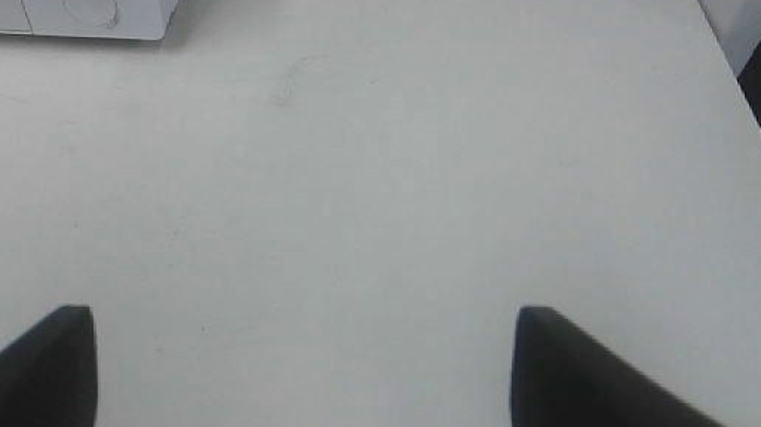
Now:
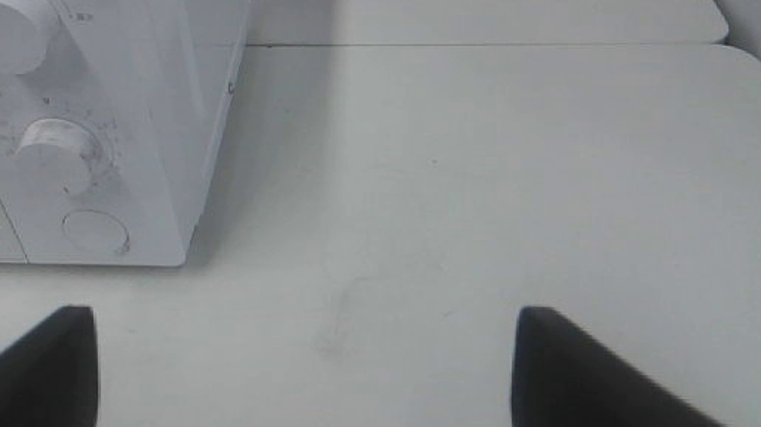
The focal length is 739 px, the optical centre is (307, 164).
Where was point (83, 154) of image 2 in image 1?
out of view
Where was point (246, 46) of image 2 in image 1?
out of view
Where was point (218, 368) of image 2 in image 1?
[191, 114]
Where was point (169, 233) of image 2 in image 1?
[151, 7]
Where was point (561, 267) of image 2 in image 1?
[467, 52]
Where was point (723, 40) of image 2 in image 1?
out of view
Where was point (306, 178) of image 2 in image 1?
out of view
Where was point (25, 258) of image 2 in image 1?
[31, 30]
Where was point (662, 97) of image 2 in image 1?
out of view
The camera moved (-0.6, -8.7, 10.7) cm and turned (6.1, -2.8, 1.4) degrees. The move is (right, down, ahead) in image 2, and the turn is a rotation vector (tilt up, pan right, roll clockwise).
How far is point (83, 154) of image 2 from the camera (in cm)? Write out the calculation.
In image 1: out of view, so can't triangulate
Depth ≈ 35.0 cm
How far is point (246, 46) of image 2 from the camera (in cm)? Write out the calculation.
In image 1: out of view, so can't triangulate
Depth ≈ 61.8 cm
